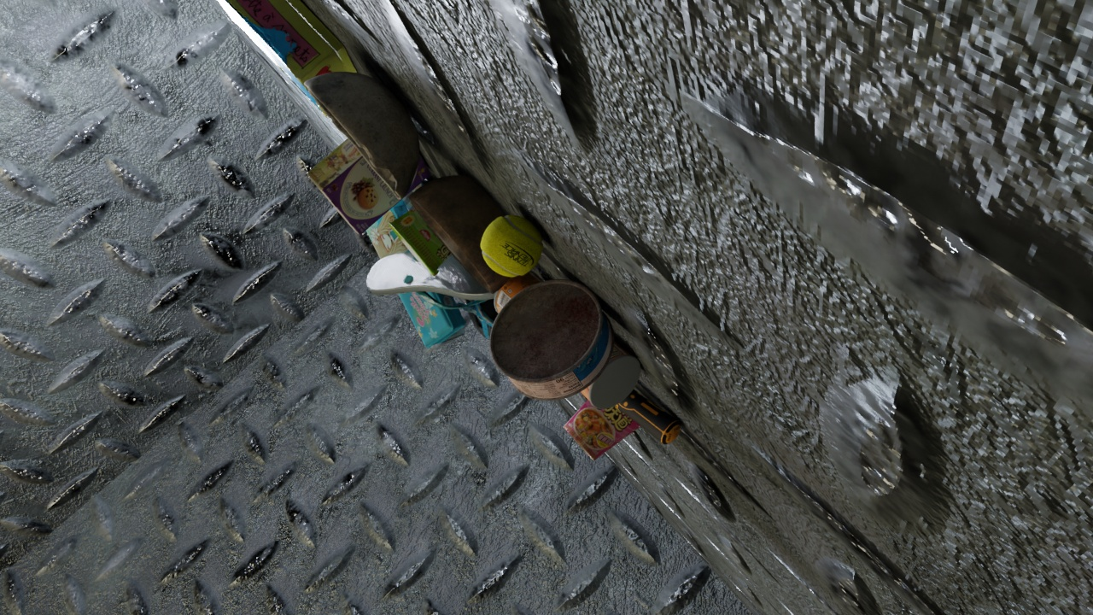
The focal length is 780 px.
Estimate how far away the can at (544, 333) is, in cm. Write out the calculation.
Edge pixels: (489, 342), (613, 342)
Physical size parallel to the image plane ≈ 13.4 cm
Size in the image = 613 - 489 = 124 px
Depth = focal length × physical size / size in the image = 780 × 13.4 / 124 = 84.3 cm
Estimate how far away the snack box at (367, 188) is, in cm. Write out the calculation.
Edge pixels: (344, 220), (420, 156)
Physical size parallel to the image plane ≈ 14.4 cm
Size in the image = √((420 - 344)² + (220 - 156)²) = 99 px
Depth = focal length × physical size / size in the image = 780 × 14.4 / 99 = 113.5 cm
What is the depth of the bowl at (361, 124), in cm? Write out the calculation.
Edge pixels: (313, 77), (409, 189)
Physical size parallel to the image plane ≈ 18.4 cm
Size in the image = √((409 - 313)² + (189 - 77)²) = 148 px
Depth = focal length × physical size / size in the image = 780 × 18.4 / 148 = 97.0 cm
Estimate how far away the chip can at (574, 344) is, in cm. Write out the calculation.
Edge pixels: (494, 361), (639, 361)
Physical size parallel to the image plane ≈ 18.2 cm
Size in the image = 639 - 494 = 145 px
Depth = focal length × physical size / size in the image = 780 × 18.2 / 145 = 97.9 cm
